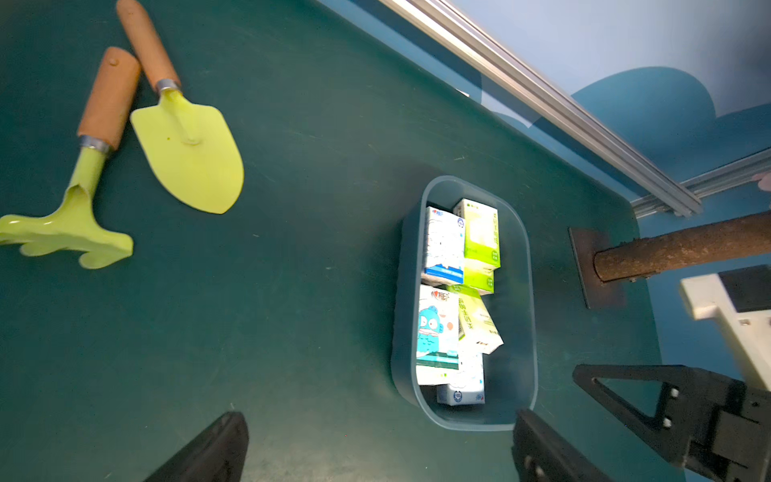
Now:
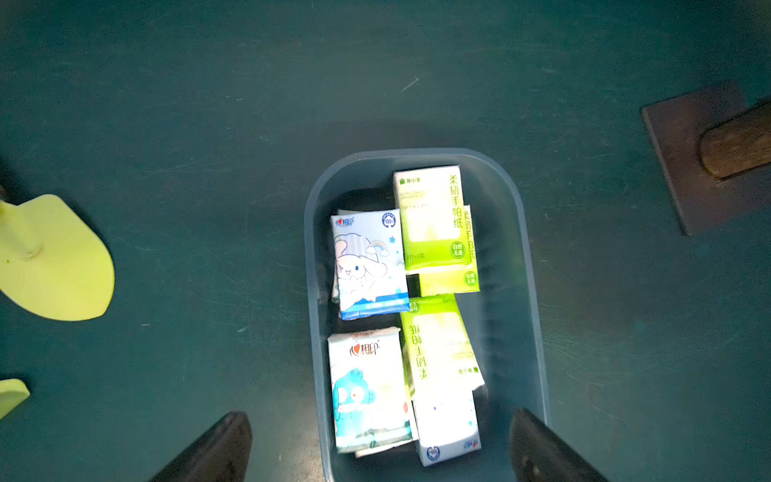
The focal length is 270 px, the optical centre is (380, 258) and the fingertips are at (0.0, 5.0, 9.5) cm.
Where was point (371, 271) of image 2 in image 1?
[447, 249]
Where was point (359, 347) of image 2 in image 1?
[437, 293]
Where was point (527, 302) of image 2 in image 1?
[527, 307]
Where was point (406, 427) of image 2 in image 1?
[456, 359]
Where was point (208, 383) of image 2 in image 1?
[293, 301]
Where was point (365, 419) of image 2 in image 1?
[435, 343]
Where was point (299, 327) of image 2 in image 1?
[370, 282]
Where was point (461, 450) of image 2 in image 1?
[474, 399]
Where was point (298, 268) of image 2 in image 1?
[378, 240]
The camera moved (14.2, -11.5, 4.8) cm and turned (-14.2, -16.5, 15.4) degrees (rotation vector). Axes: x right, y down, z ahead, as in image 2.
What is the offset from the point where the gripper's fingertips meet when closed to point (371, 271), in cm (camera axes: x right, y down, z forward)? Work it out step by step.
In image 1: (447, 249)
Lens distortion: small
Corrected for the turn = (447, 249) rotated by (14.2, 16.5, -15.4) degrees = (528, 142)
Parallax in x = 528 - 371 = 157 px
Pixels from centre = 528 - 380 = 148 px
Depth = (focal length * move right - pixels from centre * move ahead) / parallax = (270 * 14.2 - 148 * 4.8) / 157 = (3834 - 710.4) / 157 = 3123.6 / 157 = 19.9 cm
Right of the camera = (x - centre x) * depth / focal length = (371 - 380) * 19.9 / 270 = -0.7 cm
Down from the camera = (y - centre y) * depth / focal length = (271 - 258) * 19.9 / 270 = 1.0 cm
From the fingertips = (right, down, depth) - fingertips = (-0.7, 1.0, 19.9) - (0.0, 5.0, 9.5) = (-0.7, -4.0, 10.4) cm
Between the fingers? no
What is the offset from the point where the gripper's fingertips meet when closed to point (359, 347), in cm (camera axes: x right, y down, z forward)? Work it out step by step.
In image 1: (437, 293)
Lens distortion: small
Corrected for the turn = (437, 293) rotated by (14.2, 16.5, -15.4) degrees = (525, 196)
Parallax in x = 525 - 359 = 166 px
Pixels from centre = 525 - 380 = 145 px
Depth = (focal length * move right - pixels from centre * move ahead) / parallax = (270 * 14.2 - 145 * 4.8) / 166 = (3834 - 696) / 166 = 3138 / 166 = 18.9 cm
Right of the camera: about -1.5 cm
Down from the camera: about 5.8 cm
From the fingertips = (right, down, depth) - fingertips = (-1.5, 5.8, 18.9) - (0.0, 5.0, 9.5) = (-1.5, 0.8, 9.4) cm
Between the fingers? no
